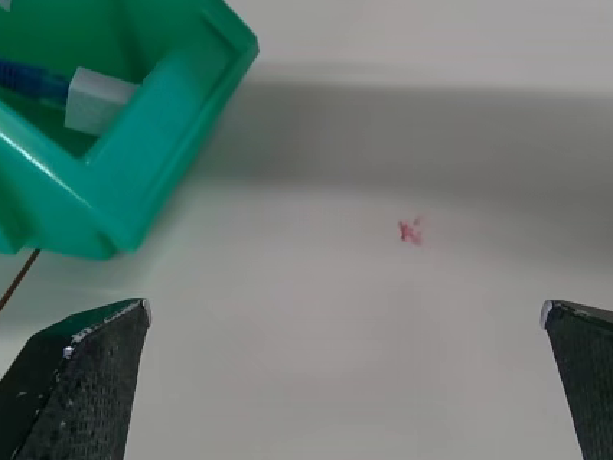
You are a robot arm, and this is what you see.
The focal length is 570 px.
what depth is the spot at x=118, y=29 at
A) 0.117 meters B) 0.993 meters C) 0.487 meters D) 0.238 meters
D

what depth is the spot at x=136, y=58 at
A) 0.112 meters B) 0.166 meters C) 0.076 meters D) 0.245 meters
D

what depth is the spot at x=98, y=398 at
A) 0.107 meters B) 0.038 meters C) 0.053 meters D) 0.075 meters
D

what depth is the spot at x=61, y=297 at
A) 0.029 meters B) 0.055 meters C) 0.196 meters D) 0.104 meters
C

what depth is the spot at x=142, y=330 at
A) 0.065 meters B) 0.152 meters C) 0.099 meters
C

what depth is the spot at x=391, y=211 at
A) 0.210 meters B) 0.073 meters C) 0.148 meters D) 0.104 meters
A

